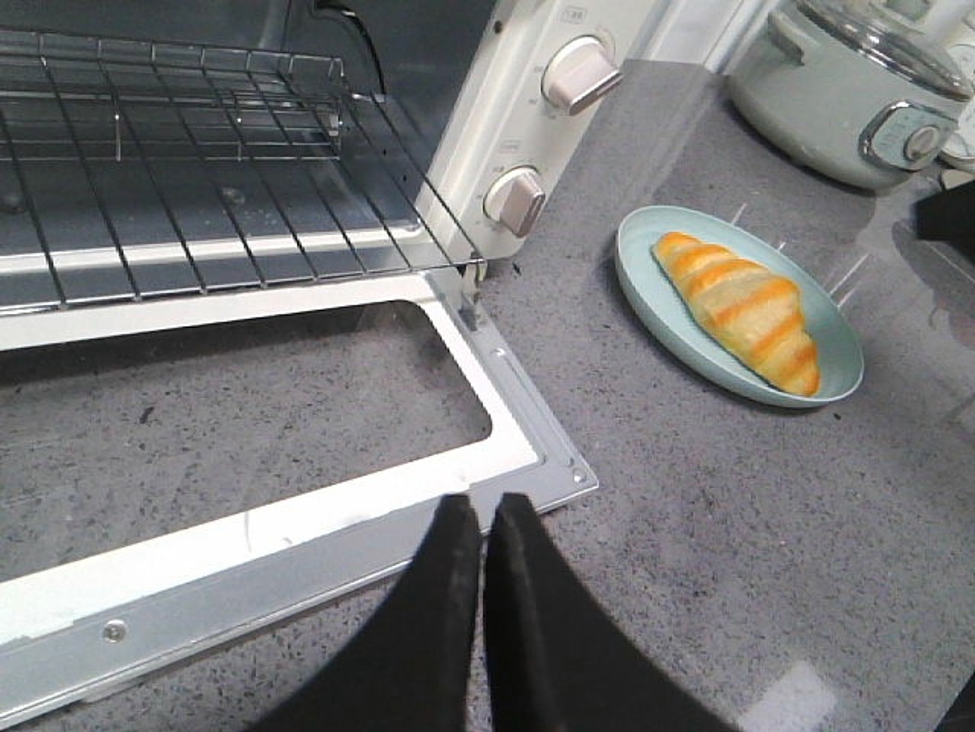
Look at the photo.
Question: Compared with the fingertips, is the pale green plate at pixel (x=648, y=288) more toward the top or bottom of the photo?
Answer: top

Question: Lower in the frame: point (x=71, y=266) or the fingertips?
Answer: the fingertips

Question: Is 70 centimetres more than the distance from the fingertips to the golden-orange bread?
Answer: yes

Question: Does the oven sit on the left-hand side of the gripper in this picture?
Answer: yes

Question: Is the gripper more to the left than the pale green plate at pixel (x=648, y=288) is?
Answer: yes

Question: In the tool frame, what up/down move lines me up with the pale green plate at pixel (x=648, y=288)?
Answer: 8.1 centimetres down

